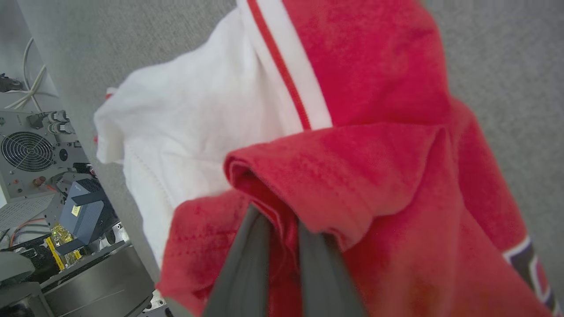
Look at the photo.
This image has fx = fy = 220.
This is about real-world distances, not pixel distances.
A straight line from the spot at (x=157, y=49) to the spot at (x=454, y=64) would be 0.161 m long.
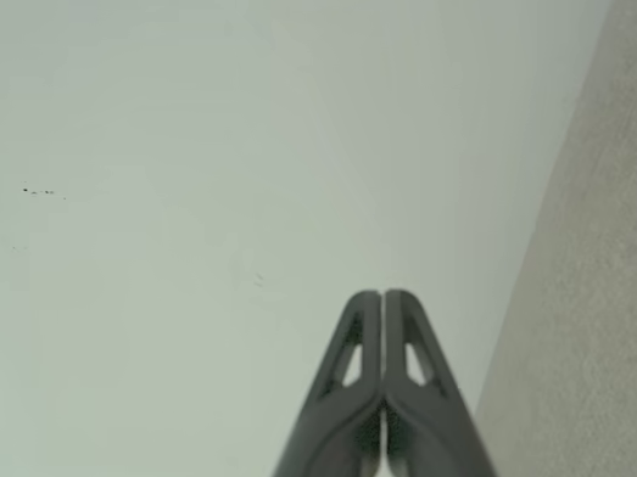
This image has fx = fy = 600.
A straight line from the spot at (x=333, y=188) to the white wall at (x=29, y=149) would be 0.316 m long.
